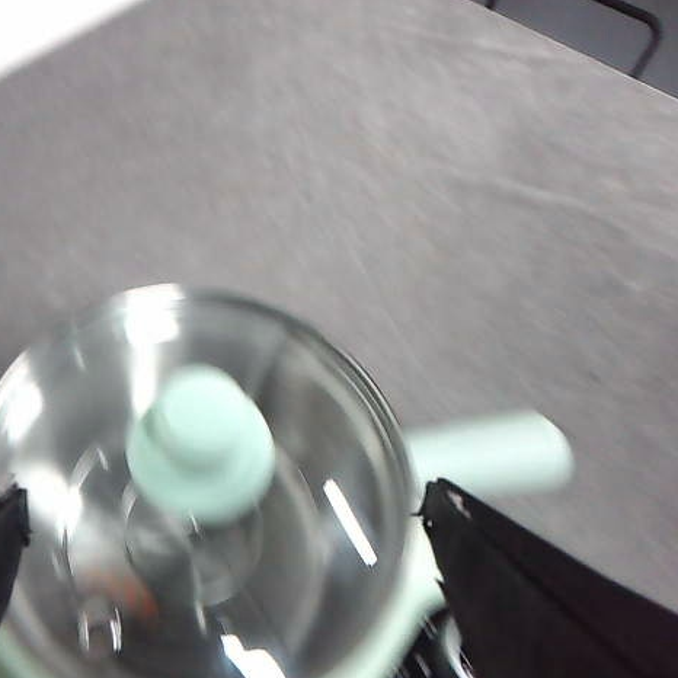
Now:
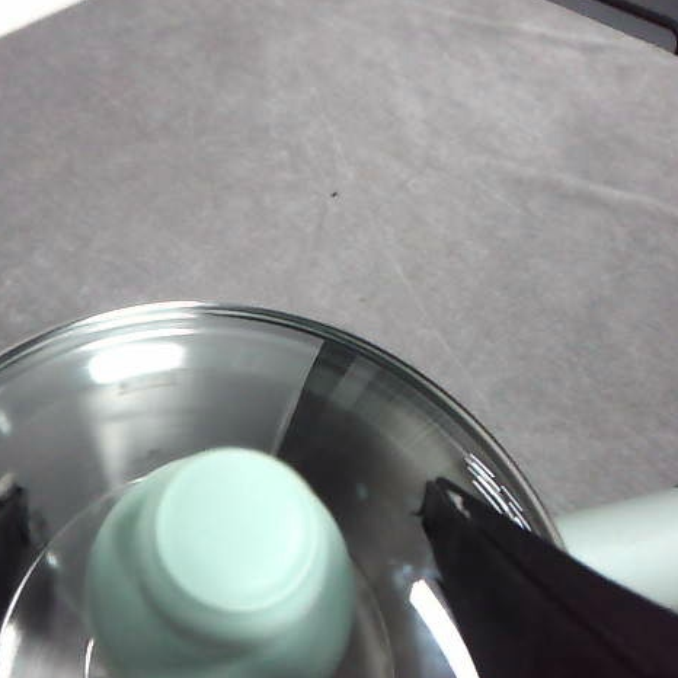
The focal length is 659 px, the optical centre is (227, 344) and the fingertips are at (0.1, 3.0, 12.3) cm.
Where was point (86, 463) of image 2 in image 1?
[122, 395]
